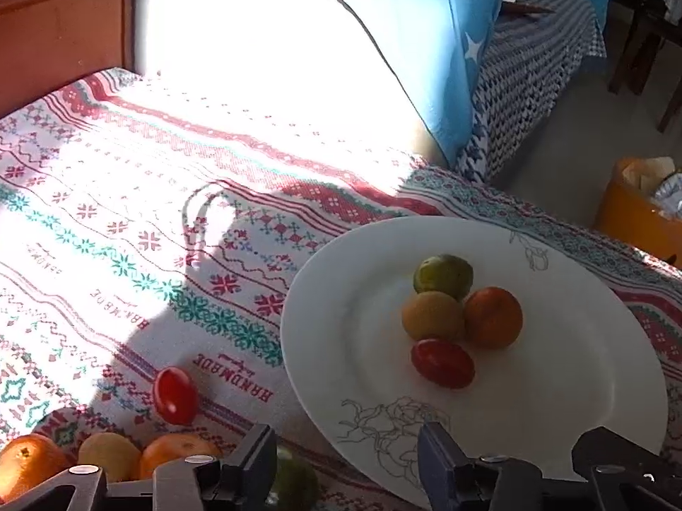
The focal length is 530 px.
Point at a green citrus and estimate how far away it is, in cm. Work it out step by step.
Position in the image: (442, 272)
Edge pixels: (416, 270), (472, 282)
Size in the image = √((472 - 416)² + (282 - 270)²) = 57 px
Real size ≈ 3.0 cm
Distance = focal length × real size / size in the image = 530 × 3.0 / 57 = 27.9 cm
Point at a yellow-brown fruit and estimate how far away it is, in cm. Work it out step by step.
Position in the image: (431, 316)
Edge pixels: (401, 315), (463, 316)
Size in the image = √((463 - 401)² + (316 - 315)²) = 62 px
Real size ≈ 3.0 cm
Distance = focal length × real size / size in the image = 530 × 3.0 / 62 = 25.6 cm
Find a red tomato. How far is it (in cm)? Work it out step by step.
Position in the image: (442, 363)
Edge pixels: (412, 347), (473, 378)
Size in the image = √((473 - 412)² + (378 - 347)²) = 68 px
Real size ≈ 3.2 cm
Distance = focal length × real size / size in the image = 530 × 3.2 / 68 = 24.9 cm
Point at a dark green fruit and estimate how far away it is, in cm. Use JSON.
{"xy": [292, 485], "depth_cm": 17.7}
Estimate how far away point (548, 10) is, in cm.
82.1
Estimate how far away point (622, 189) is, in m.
0.687
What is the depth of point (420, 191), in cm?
36.2
